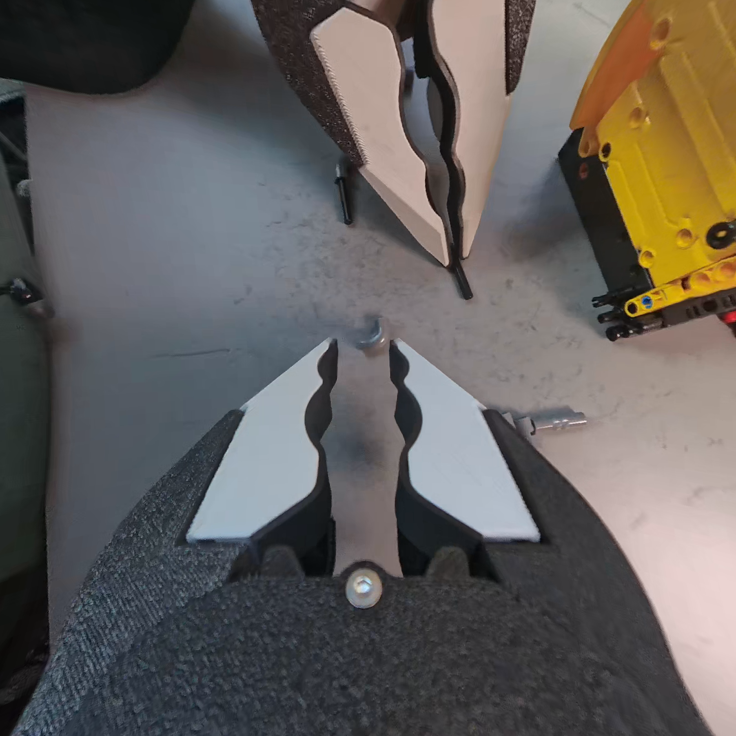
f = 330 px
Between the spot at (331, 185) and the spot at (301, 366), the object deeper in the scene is the spot at (331, 185).
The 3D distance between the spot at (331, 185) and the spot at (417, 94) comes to 7 centimeters.
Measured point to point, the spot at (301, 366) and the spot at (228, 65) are 21 centimeters apart.
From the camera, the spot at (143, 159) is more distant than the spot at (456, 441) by 11 centimeters.
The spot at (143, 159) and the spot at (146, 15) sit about 8 centimeters from each other.
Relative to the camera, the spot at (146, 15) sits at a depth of 19 centimeters.
